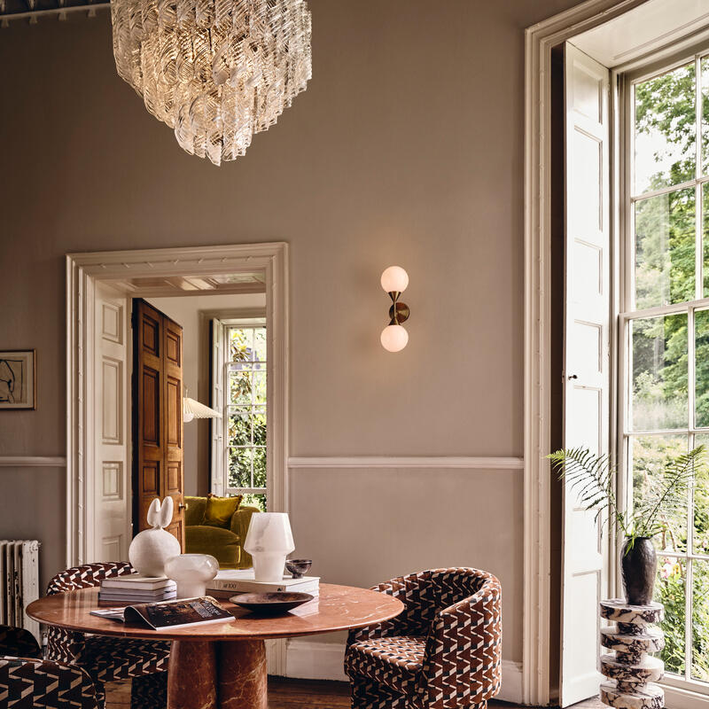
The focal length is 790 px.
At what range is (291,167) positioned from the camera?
464cm

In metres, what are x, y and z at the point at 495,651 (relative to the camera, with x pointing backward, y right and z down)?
(-2.90, 0.52, 1.09)

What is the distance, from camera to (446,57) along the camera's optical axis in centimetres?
442

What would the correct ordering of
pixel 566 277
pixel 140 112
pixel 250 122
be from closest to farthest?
pixel 250 122
pixel 566 277
pixel 140 112

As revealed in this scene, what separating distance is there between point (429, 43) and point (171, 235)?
188cm

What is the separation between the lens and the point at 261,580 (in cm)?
270

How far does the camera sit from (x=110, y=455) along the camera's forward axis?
5109 mm

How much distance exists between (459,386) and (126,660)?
2147mm

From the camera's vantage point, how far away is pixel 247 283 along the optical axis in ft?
17.5

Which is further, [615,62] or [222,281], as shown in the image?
[222,281]

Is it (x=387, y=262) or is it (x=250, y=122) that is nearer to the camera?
(x=250, y=122)

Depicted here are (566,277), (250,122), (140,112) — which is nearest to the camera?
(250,122)

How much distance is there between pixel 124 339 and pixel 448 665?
343 cm

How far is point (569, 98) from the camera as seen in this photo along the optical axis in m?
4.11

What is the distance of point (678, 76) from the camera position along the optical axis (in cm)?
399

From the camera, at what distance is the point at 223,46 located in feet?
8.75

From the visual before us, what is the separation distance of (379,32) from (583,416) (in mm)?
2454

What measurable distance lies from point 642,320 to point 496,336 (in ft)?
2.49

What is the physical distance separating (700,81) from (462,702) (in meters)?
3.06

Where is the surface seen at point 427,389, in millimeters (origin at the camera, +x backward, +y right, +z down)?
(-4344, 403, 193)

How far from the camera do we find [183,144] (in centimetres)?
290

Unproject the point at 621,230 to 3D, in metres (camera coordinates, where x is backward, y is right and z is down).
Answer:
(-4.30, 1.46, -0.67)

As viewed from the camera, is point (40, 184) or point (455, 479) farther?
point (40, 184)
